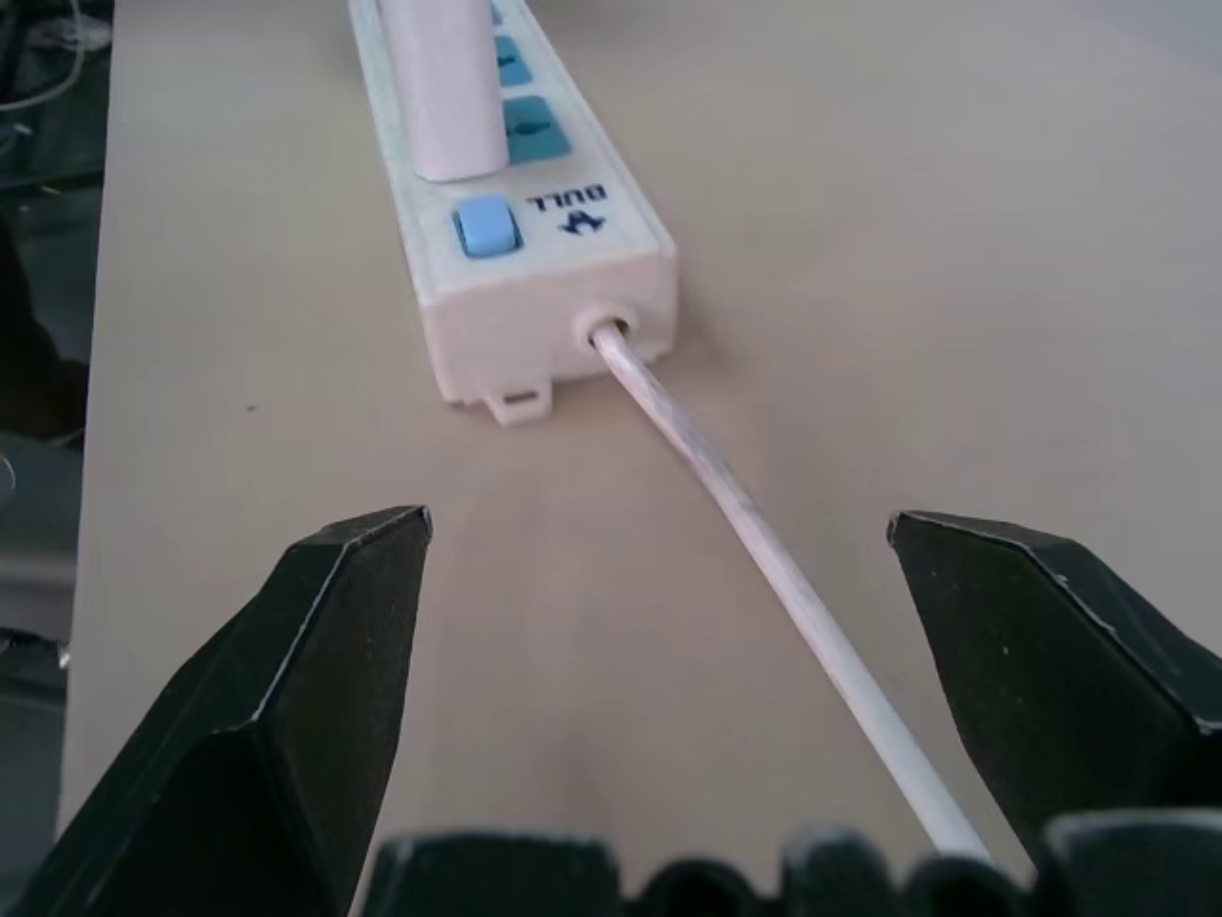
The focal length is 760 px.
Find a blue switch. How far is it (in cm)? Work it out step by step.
Position in the image: (484, 226)
Edges: (456, 234), (514, 219)
Span in pixels = √((514 - 456)² + (234 - 219)²) = 60 px
Real span ≈ 1.3 cm
Distance = focal length · real span / span in pixels = 760 · 1.3 / 60 = 16.5 cm
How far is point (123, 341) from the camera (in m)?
0.212
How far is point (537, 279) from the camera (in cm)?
16.4
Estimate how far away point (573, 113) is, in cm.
20.7
